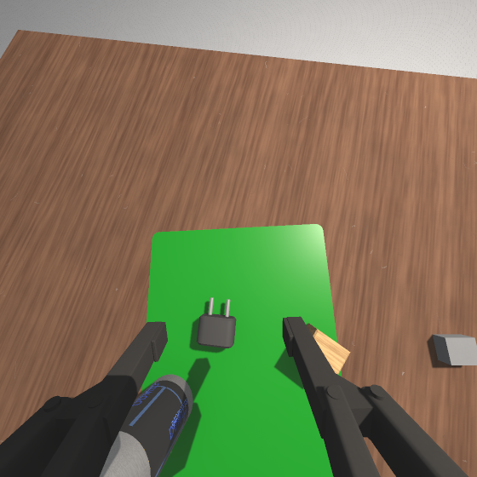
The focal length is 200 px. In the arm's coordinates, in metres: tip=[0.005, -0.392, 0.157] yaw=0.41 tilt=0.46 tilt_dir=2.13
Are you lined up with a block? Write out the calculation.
Block: pixel (456, 349)
Where the gripper would land: (240, 307)
Gap right in the picture: about 0.212 m
Gap up in the picture: about -0.044 m
Picture right, in the arm's axes = (cos(yaw), sin(yaw)) = (cos(0.41), sin(0.41)) = (0.917, 0.399)
Picture up, in the arm's axes = (-sin(yaw), cos(yaw)) = (-0.399, 0.917)
Move = gap right * picture right + gap up * picture up = 0.212 * (0.917, 0.399) + (-0.044) * (-0.399, 0.917) = (0.212, 0.044) m
Target = tip + move = (0.005, -0.392) + (0.212, 0.044) = (0.217, -0.348) m
Distance to move = sqrt(0.212^2 + 0.044^2) = 0.217 m
Lined up (within 0.02 m)? 0.217 >= 0.02, so no
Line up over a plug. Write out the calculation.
Plug: pixel (216, 328)
Where the gripper would land: (240, 307)
Gap right in the picture: about -0.023 m
Gap up in the picture: about -0.018 m
Picture right, in the arm's axes = (cos(yaw), sin(yaw)) = (cos(0.41), sin(0.41)) = (0.917, 0.399)
Picture up, in the arm's axes = (-sin(yaw), cos(yaw)) = (-0.399, 0.917)
Move = gap right * picture right + gap up * picture up = -0.023 * (0.917, 0.399) + (-0.018) * (-0.399, 0.917) = (-0.014, -0.026) m
Target = tip + move = (0.005, -0.392) + (-0.014, -0.026) = (-0.009, -0.418) m
Distance to move = sqrt((-0.014)^2 + (-0.026)^2) = 0.030 m
Lined up before the move (within 0.02 m)? 0.030 >= 0.02, so no
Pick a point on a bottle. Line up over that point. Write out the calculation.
Bottle: pixel (150, 429)
Where the gripper would land: (240, 307)
Gap right in the picture: about -0.063 m
Gap up in the picture: about -0.077 m
Picture right, in the arm's axes = (cos(yaw), sin(yaw)) = (cos(0.41), sin(0.41)) = (0.917, 0.399)
Picture up, in the arm's axes = (-sin(yaw), cos(yaw)) = (-0.399, 0.917)
Move = gap right * picture right + gap up * picture up = -0.063 * (0.917, 0.399) + (-0.077) * (-0.399, 0.917) = (-0.027, -0.096) m
Target = tip + move = (0.005, -0.392) + (-0.027, -0.096) = (-0.022, -0.488) m
Distance to move = sqrt((-0.027)^2 + (-0.096)^2) = 0.100 m
Lined up before the move (within 0.02 m)? 0.100 >= 0.02, so no
